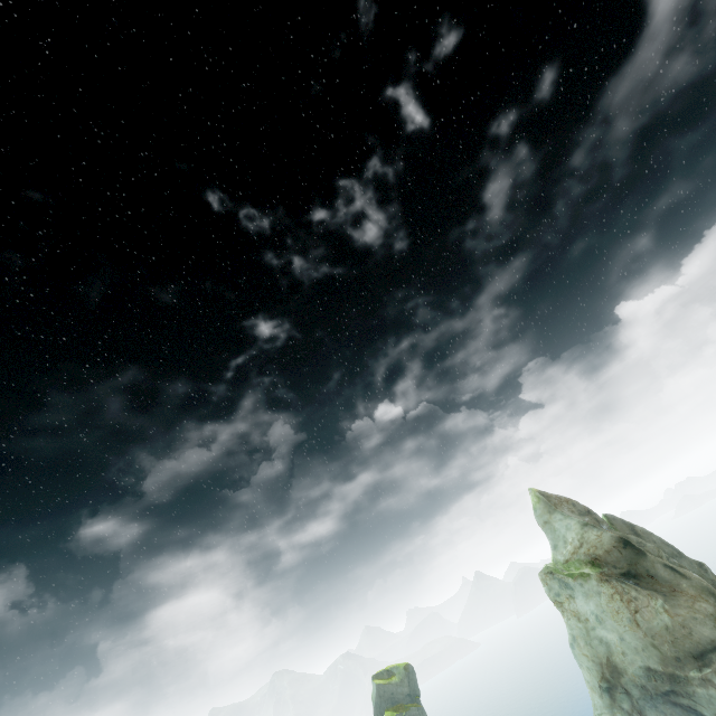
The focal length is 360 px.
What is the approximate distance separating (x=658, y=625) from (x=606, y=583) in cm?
388

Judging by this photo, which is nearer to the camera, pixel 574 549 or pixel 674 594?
pixel 674 594

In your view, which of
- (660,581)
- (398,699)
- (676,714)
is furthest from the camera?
(398,699)

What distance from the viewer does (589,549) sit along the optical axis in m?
33.2

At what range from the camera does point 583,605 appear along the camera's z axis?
104ft

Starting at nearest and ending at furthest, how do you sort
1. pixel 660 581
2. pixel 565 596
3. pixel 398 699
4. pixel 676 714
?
pixel 676 714 < pixel 660 581 < pixel 565 596 < pixel 398 699

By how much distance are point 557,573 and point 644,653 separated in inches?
293

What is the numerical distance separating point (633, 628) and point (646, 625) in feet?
2.95

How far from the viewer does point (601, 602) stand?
30656mm

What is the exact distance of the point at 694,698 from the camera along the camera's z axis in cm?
2558

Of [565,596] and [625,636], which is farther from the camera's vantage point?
[565,596]

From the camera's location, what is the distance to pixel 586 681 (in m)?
30.2

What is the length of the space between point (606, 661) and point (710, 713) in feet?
19.7

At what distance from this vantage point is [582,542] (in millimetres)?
33844

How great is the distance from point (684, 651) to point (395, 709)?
42.1 metres

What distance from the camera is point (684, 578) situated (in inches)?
1163

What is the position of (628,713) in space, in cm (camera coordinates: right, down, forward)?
(2086, 2742, 2764)

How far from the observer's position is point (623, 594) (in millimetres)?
29984

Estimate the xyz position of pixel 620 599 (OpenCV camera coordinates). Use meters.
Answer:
(21.93, 20.15, 29.92)

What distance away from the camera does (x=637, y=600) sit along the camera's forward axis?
2934cm

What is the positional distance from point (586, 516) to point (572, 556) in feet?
19.3

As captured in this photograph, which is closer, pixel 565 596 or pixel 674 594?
pixel 674 594

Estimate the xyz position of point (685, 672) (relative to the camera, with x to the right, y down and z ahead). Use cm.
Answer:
(2388, 2298, 2612)
